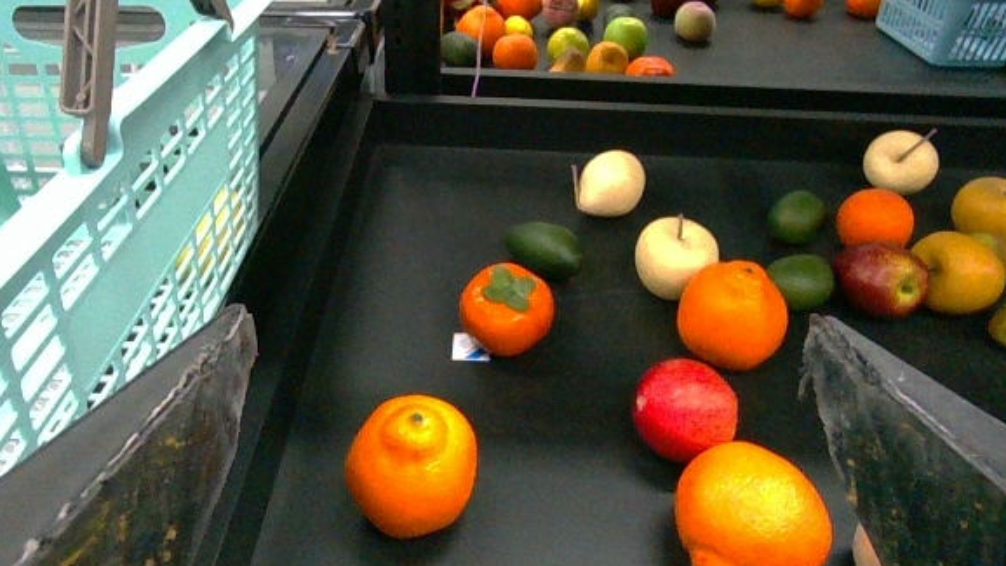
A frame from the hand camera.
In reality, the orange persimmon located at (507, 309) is 0.084 meters wide.
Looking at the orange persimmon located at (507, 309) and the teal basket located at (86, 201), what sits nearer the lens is the teal basket.
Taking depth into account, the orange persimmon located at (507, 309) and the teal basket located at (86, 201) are 0.434 meters apart.
